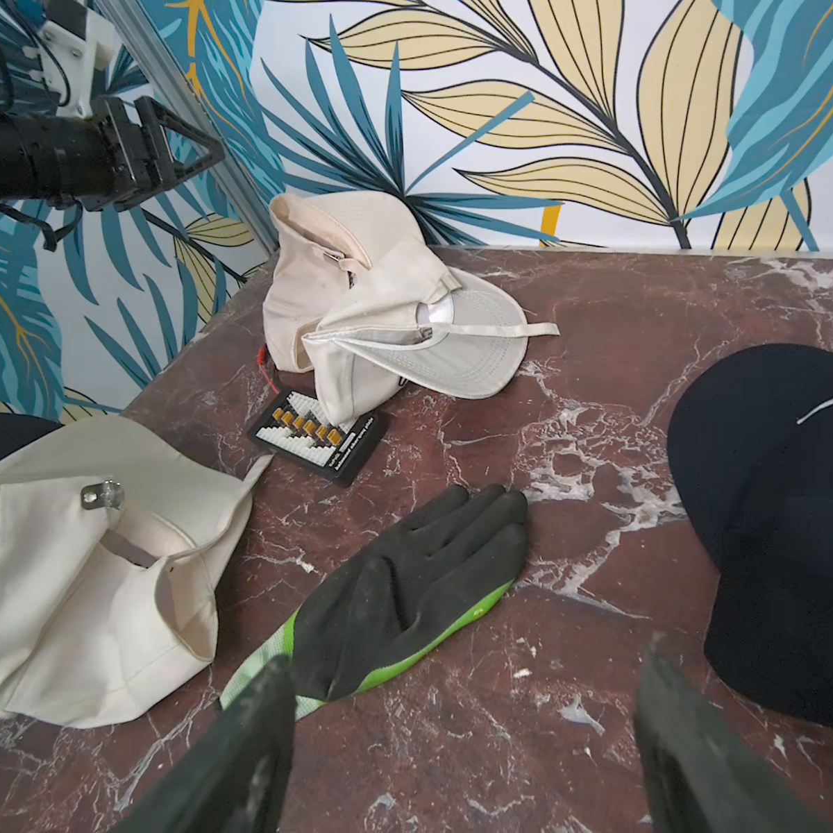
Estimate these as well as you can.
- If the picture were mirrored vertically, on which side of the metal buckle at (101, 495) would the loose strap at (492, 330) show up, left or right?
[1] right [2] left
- 1
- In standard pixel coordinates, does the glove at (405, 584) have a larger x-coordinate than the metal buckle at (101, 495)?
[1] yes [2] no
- 1
